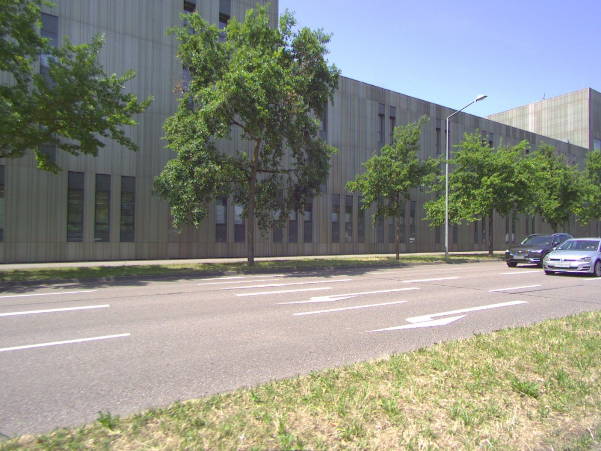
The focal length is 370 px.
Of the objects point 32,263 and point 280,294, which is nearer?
point 280,294

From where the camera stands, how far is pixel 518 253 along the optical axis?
20119 mm

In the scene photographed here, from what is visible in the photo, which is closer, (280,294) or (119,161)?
(280,294)

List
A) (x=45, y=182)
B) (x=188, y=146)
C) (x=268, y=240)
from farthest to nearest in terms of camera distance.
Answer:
(x=268, y=240)
(x=45, y=182)
(x=188, y=146)

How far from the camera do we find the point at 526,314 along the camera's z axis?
6575mm

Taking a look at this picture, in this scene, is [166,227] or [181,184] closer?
[181,184]

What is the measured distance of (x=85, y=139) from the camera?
13.3 meters

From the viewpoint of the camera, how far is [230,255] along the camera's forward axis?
23.9m

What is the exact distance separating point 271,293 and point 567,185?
32.0m

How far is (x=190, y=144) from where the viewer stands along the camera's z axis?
1517cm

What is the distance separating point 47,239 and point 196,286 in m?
13.4

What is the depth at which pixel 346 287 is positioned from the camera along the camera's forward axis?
400 inches

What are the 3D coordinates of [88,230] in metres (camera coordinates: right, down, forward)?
(-11.63, 0.25, 20.02)

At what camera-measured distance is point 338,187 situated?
2933 centimetres

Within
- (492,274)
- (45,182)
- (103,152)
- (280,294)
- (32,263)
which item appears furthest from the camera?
(103,152)

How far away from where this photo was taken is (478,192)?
86.2 ft

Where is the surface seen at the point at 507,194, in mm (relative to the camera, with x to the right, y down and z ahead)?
(14373, -2083, 26075)

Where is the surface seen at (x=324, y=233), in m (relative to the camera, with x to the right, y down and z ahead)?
(1.86, 0.61, 28.67)

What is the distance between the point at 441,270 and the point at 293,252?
1309 centimetres

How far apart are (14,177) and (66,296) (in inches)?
538

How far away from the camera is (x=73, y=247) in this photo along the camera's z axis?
64.4 feet

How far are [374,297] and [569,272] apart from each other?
34.8 feet

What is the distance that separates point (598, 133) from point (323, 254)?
55.0 metres
